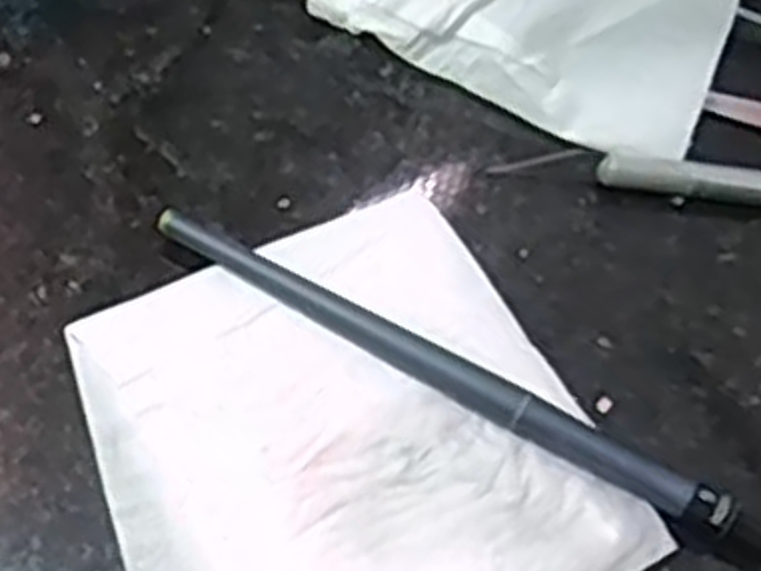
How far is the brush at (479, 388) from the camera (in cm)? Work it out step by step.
Edge pixels: (157, 216), (728, 523)
True size across the line of sight ≈ 13.3 cm
Apparent size = √((728 - 157)² + (523 - 216)²) = 648 px
Focal length ≈ 1240 px
Depth = focal length × true size / apparent size = 1240 × 13.3 / 648 = 25.5 cm
